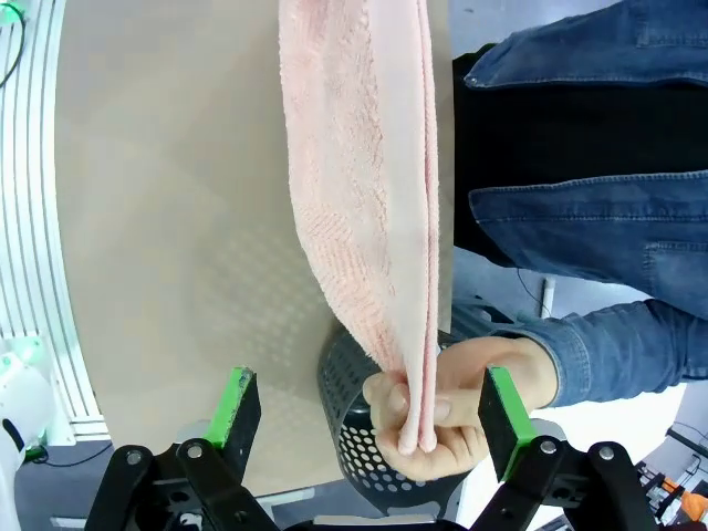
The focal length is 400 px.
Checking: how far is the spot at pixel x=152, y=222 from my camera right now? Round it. Estimated at 49 centimetres.
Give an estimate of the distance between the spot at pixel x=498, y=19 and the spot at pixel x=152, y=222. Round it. Somewhere around 178 centimetres.
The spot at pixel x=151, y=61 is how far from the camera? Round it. 44 centimetres from the camera.
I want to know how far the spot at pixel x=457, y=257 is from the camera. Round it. It's roughly 175 centimetres from the lens.
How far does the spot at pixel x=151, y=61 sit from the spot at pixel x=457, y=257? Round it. They're about 152 centimetres apart.
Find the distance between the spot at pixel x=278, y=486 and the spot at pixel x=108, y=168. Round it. Roughly 59 centimetres.
